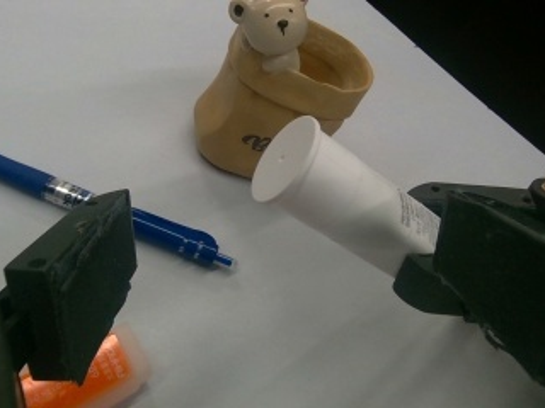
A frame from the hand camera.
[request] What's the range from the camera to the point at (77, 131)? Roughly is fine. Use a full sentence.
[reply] The distance between the lens and the point at (77, 131) is 0.20 m.
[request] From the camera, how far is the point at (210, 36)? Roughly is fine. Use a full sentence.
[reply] From the viewpoint of this photo, the point at (210, 36) is 0.32 m away.
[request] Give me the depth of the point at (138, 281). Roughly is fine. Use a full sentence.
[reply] From the lens, the point at (138, 281) is about 0.16 m away.
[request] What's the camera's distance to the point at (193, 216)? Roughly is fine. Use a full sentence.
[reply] From the viewpoint of this photo, the point at (193, 216) is 0.20 m away.
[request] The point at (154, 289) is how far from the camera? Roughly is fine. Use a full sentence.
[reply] From the lens, the point at (154, 289) is about 0.16 m away.
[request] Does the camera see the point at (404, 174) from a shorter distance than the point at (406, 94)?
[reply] Yes.
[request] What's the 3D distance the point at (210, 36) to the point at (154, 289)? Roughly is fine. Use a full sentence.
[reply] Measured point to point, the point at (210, 36) and the point at (154, 289) are 0.24 m apart.
